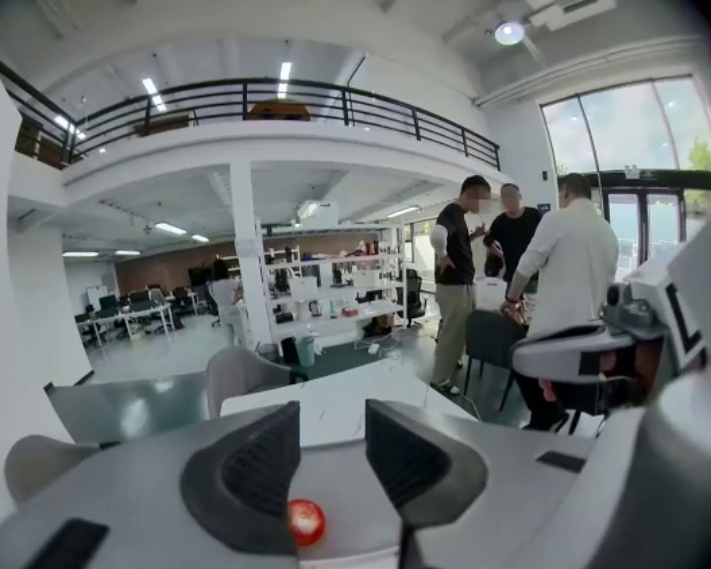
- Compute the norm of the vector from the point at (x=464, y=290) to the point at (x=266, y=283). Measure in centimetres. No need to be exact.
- As the crow flies, the point at (x=464, y=290) to the point at (x=266, y=283) is 200 centimetres.
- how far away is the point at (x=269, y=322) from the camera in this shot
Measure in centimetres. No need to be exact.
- The depth of the point at (x=269, y=322) is 223 centimetres.
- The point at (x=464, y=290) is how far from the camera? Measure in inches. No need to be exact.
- The range from the camera to the point at (x=464, y=290) is 59 inches.
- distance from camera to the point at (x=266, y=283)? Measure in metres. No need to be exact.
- The range from the camera to the point at (x=266, y=283) is 2.20 metres.
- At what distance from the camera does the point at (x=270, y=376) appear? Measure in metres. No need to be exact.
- The estimated depth of the point at (x=270, y=376) from the camera is 0.98 metres.
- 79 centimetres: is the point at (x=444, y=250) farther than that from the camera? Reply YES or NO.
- YES
